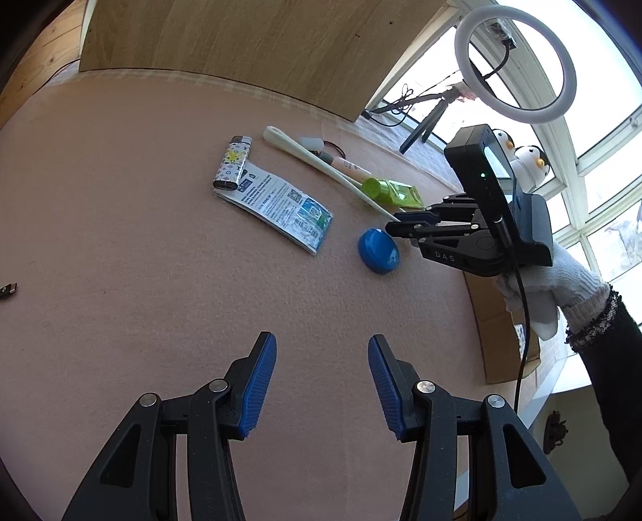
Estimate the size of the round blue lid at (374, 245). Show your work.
Physical size ≈ 4.8 cm
Endpoints: (365, 231), (391, 270)
Size in pixels = √((391 - 365)² + (270 - 231)²) = 47 px
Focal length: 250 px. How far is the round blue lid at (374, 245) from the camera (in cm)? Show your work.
Depth = focal length · physical size / size in pixels = 250 · 4.8 / 47 = 25.5 cm
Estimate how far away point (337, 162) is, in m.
0.277
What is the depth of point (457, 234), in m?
0.199
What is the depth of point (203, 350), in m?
0.147
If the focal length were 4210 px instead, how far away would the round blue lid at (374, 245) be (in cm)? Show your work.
Depth = focal length · physical size / size in pixels = 4210 · 4.8 / 47 = 430.0 cm
